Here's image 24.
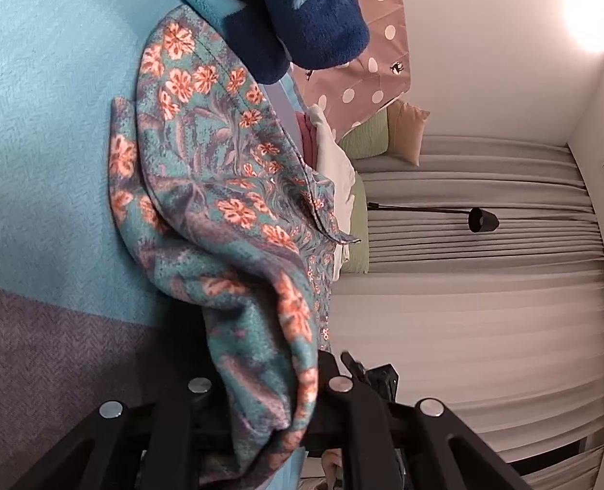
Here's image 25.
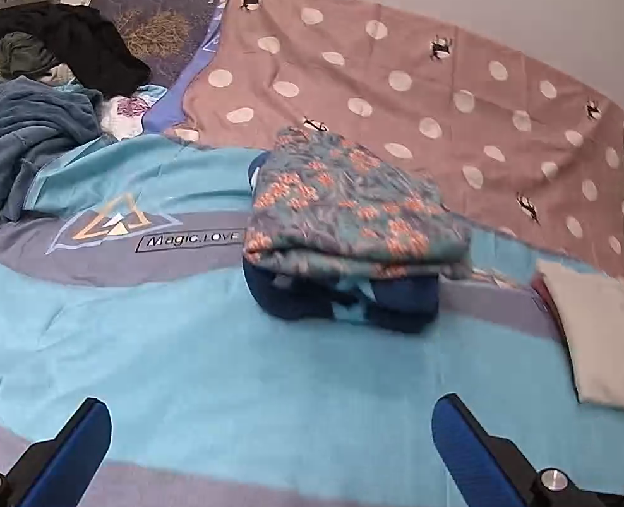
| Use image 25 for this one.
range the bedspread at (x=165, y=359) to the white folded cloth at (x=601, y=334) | 55.3 centimeters |
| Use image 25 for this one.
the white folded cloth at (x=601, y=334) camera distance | 41.9 centimeters |
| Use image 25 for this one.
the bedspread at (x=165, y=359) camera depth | 34.7 centimeters |
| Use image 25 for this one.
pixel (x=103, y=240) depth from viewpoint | 52.3 centimeters |
